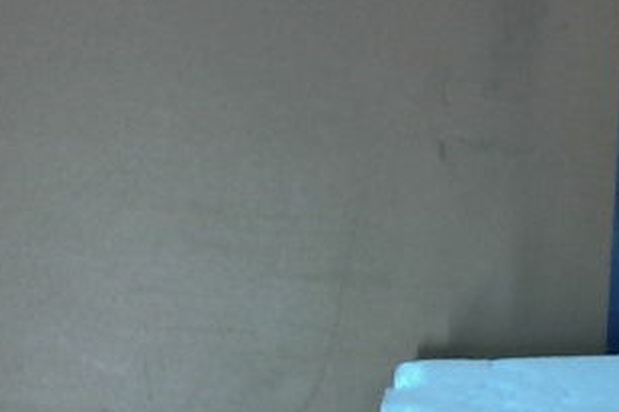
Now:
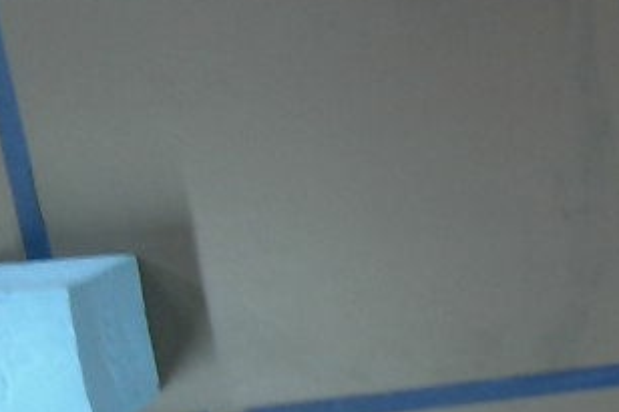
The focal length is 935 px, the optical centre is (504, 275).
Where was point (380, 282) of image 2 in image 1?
[43, 223]
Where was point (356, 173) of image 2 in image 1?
out of view
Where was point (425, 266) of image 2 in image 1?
[136, 206]
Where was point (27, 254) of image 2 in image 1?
out of view
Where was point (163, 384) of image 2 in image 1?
out of view
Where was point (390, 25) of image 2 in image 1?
out of view
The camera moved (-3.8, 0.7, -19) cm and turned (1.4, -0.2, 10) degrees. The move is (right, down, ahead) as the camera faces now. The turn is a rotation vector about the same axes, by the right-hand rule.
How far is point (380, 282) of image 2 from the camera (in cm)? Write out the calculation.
Same point in image 1: (43, 223)
Lens distortion: small
Corrected for the turn = (43, 223) rotated by (-1.4, 0.2, -10) degrees = (47, 326)
Shift in x = 47 - 380 = -333 px
Pixels from centre = 47 - 504 = -457 px
Depth = (focal length * move right - pixels from centre * move ahead) / shift = (935 * (-3.8) - (-457) * (-19)) / (-333) = (-3553 - 8683) / (-333) = -12236 / (-333) = 36.7 cm
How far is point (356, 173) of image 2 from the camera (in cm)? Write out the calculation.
Same point in image 1: out of view, so can't triangulate
Estimated depth: about 35.6 cm
